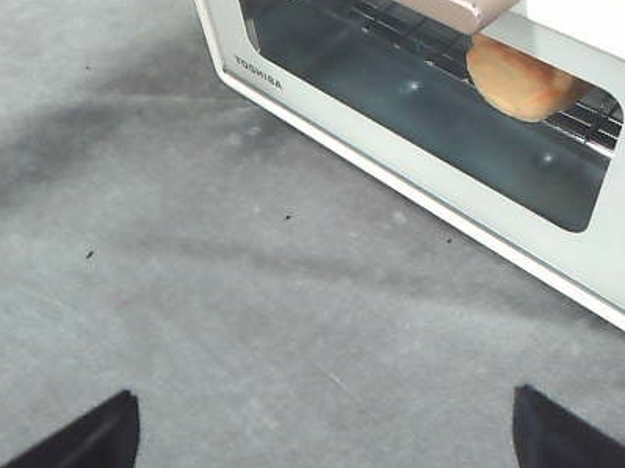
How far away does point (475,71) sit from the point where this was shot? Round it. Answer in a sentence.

The depth is 32 centimeters.

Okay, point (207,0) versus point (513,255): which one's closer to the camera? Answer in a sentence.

Point (513,255) is closest.

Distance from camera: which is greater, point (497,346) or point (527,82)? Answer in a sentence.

That's point (497,346).

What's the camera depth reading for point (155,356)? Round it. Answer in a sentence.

The depth is 39 centimeters.

